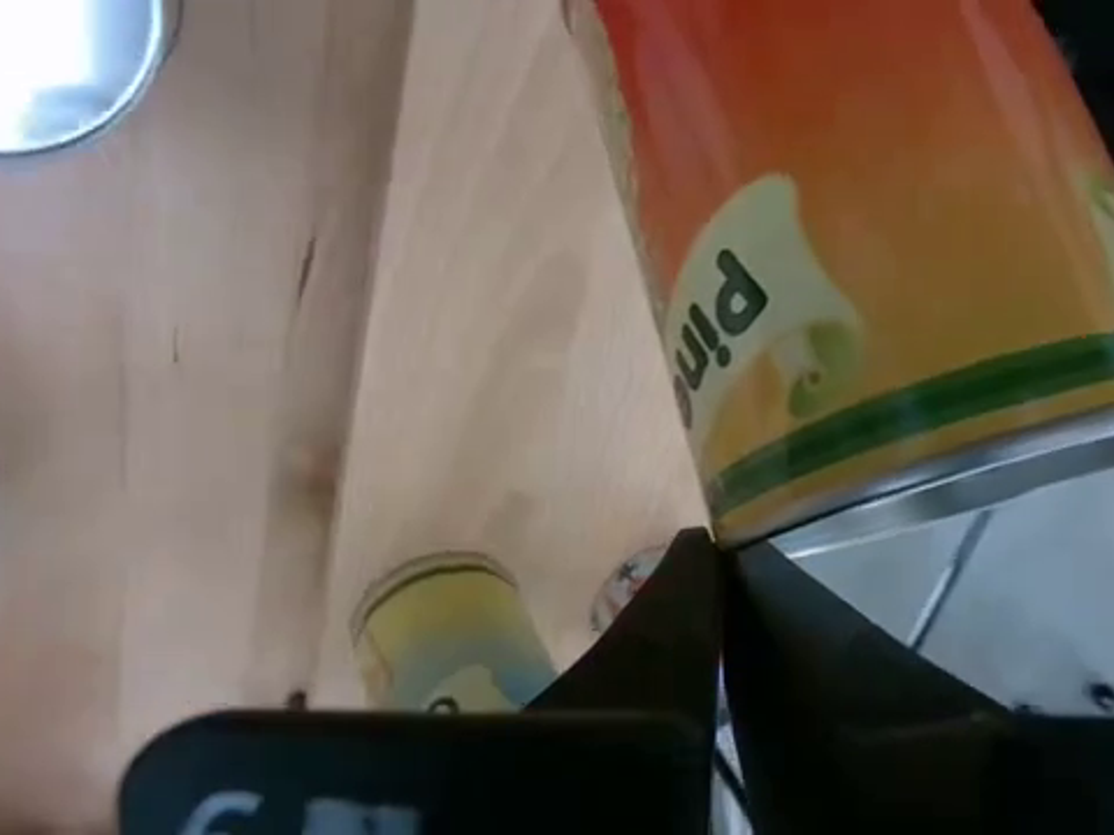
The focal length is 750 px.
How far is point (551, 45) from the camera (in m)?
0.220
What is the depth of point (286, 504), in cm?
29.9
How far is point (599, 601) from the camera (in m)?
0.337
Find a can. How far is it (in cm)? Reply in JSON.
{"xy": [938, 356], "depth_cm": 7.5}
